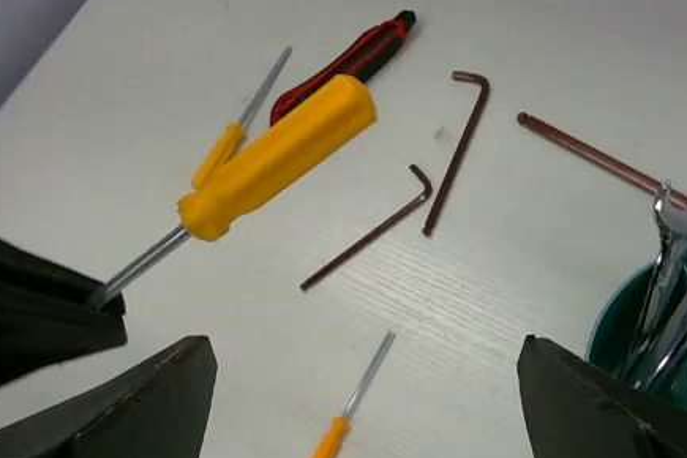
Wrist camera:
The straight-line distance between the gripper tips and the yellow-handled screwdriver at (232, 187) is 6.5 cm.
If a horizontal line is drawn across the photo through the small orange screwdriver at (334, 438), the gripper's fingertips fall above it.
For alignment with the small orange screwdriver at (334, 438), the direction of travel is left.
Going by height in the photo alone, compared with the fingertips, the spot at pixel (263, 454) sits lower.
